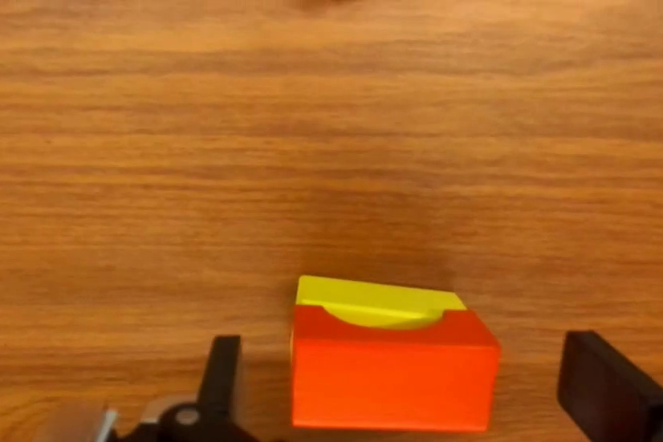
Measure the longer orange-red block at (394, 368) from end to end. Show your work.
True span ≈ 6.5 cm
Opposite edges: (292, 365), (496, 371)
Span in pixels = √((496 - 292)² + (371 - 365)²) = 204 px
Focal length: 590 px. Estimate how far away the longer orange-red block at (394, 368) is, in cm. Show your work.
Depth = focal length · true span / span in pixels = 590 · 6.5 / 204 = 18.8 cm
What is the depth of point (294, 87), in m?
0.209
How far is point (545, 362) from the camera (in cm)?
24.8
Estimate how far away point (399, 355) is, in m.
0.186
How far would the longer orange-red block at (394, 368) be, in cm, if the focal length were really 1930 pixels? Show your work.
Depth = focal length · true span / span in pixels = 1930 · 6.5 / 204 = 61.5 cm
